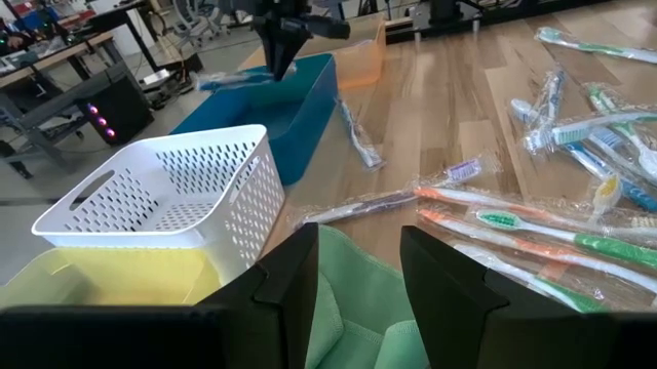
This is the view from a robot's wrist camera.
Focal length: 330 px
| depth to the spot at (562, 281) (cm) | 21 |
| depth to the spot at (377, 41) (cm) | 55 |
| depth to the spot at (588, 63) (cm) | 42 |
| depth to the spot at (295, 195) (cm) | 37 |
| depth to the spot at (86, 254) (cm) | 28 |
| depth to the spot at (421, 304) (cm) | 9 |
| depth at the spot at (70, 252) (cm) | 28 |
